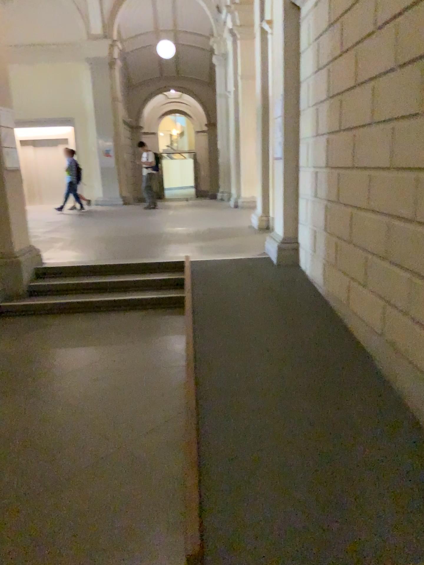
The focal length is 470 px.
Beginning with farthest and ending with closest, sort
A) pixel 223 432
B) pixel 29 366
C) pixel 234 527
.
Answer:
pixel 29 366 → pixel 223 432 → pixel 234 527

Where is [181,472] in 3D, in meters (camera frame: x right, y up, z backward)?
(-0.15, -0.99, -2.38)

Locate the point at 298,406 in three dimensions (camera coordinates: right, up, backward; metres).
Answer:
(0.51, -0.77, -2.78)

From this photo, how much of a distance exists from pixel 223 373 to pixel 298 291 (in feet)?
5.40

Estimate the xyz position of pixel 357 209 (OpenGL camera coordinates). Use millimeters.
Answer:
(1043, 474, -3355)

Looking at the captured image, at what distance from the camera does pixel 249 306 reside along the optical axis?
4234 millimetres

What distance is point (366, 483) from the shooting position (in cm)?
219

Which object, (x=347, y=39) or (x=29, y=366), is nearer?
(x=347, y=39)

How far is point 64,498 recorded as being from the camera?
2250mm

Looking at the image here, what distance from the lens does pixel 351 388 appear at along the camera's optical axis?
9.59 feet

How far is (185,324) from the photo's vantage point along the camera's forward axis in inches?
147

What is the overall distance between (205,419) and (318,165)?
2.66 m

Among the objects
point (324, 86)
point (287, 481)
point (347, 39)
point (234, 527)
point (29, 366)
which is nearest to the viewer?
point (234, 527)

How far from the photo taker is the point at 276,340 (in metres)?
3.60

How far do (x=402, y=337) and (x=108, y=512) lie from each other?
5.96ft

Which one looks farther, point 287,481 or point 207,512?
point 287,481

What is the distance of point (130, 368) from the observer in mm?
3664

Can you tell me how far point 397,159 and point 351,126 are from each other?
844mm

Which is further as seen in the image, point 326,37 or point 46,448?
point 326,37

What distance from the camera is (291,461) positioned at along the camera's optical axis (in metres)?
2.35

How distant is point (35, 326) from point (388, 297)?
3.36 metres

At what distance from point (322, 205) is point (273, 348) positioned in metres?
1.49

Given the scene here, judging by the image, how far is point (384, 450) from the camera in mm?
2398
